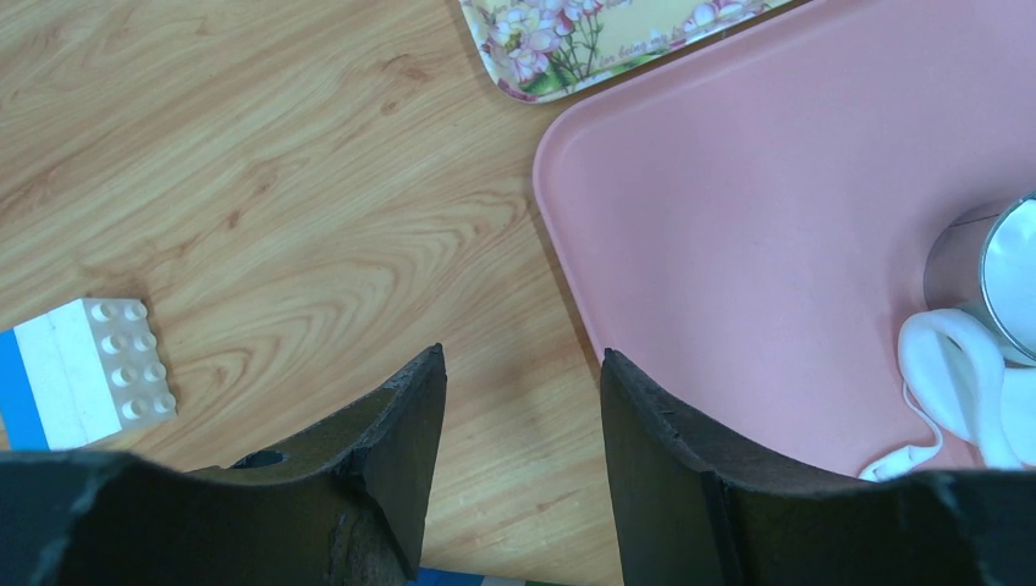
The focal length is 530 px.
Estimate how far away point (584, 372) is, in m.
0.23
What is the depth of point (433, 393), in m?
0.13
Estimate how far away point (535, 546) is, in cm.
23.6
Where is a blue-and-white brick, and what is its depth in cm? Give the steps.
Location: (84, 387)
Edge pixels: (57, 308), (97, 439)
Apparent span = sqrt((97 - 57)**2 + (439 - 308)**2) = 137 px
Physical span ~ 6.3 cm
Distance = focal length * physical span / apparent span = 530 * 6.3 / 137 = 24.4 cm
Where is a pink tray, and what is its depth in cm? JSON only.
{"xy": [756, 180], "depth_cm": 22.4}
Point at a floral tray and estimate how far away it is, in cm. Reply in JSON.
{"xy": [558, 45], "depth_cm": 23.7}
